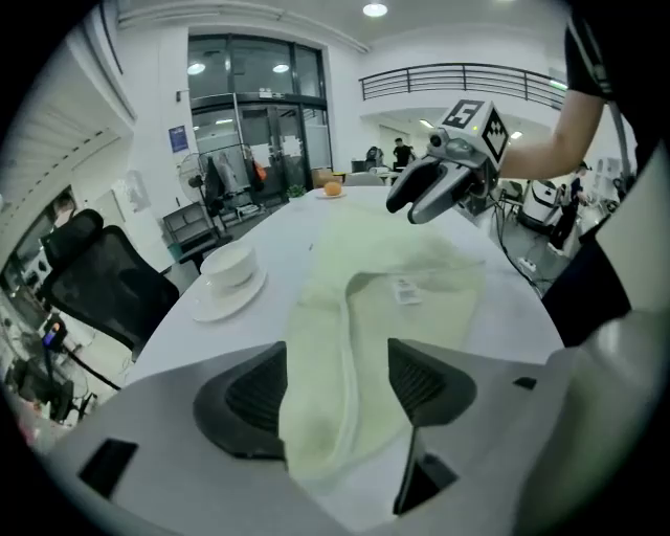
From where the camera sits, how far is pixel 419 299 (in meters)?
0.200

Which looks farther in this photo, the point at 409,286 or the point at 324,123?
the point at 324,123

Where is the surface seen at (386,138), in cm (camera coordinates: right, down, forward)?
(185.5, -466.2, 462.4)

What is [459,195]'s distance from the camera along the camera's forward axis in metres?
0.150

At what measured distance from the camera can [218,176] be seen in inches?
85.90

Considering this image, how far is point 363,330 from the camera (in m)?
0.175

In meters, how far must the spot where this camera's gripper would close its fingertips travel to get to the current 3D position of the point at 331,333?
0.072

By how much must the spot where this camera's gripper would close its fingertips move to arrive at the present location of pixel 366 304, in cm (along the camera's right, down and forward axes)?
(3.4, -0.4, 9.5)

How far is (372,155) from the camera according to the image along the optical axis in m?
3.362

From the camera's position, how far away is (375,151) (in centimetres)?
330.0

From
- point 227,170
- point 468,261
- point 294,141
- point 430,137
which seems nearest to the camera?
point 430,137

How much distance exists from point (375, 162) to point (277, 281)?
13.843 feet

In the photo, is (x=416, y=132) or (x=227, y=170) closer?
(x=227, y=170)

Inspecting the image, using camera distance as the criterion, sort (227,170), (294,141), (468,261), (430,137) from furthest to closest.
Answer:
(294,141), (227,170), (468,261), (430,137)

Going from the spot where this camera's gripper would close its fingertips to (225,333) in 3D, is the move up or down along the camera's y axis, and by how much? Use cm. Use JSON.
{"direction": "down", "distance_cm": 3.7}

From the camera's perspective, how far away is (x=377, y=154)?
10.830 feet

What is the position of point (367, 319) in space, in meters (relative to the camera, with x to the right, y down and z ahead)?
(0.040, 0.065, 0.186)

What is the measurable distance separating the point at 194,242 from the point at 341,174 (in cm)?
379.7

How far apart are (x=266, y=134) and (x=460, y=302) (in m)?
4.220

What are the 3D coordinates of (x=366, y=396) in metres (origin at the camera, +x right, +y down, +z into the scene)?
(0.029, 0.119, 0.120)

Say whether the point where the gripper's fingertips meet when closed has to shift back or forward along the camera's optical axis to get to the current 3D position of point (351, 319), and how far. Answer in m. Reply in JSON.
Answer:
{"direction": "forward", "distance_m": 0.078}

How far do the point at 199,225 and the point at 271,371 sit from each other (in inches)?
133.10

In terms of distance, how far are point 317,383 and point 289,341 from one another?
59 millimetres

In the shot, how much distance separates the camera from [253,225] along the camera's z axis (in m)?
2.651

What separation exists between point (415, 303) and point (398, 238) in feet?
0.603

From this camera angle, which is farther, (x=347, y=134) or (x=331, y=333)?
(x=347, y=134)

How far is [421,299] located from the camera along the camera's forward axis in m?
0.200
